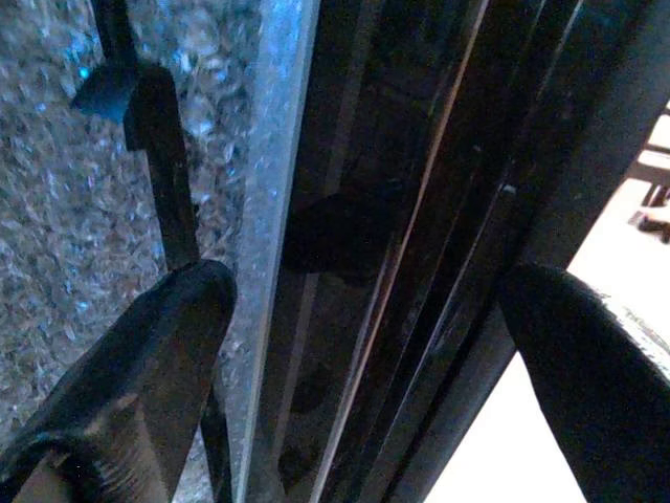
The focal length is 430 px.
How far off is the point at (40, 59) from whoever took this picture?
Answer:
approximately 7.5 cm
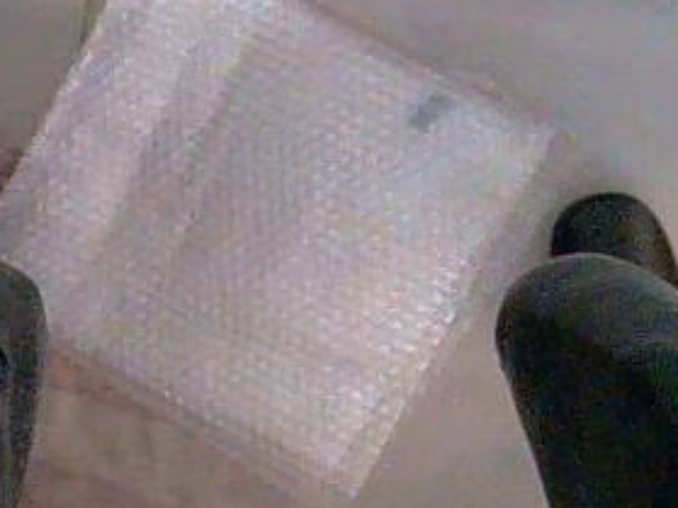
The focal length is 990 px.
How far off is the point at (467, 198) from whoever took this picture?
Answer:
approximately 62.2 cm
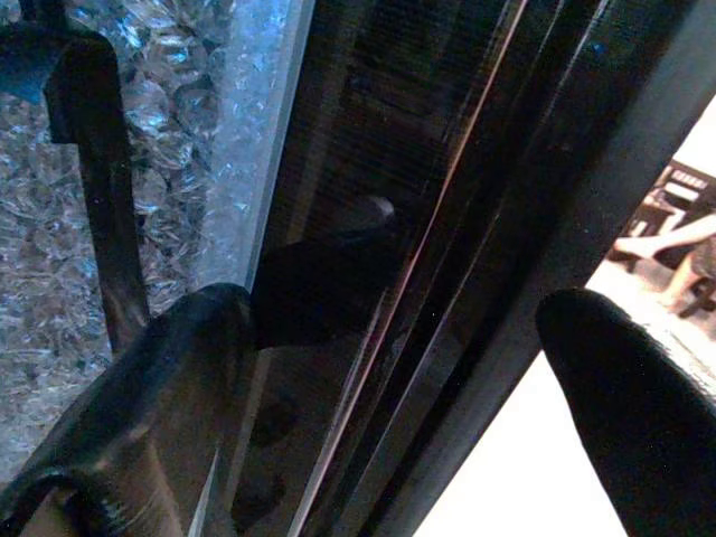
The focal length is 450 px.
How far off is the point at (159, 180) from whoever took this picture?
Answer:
approximately 9.5 cm
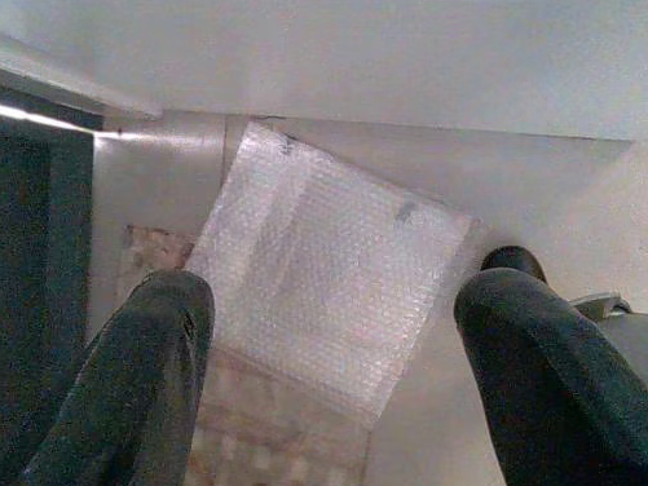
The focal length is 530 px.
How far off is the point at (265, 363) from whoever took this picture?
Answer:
approximately 67.2 cm
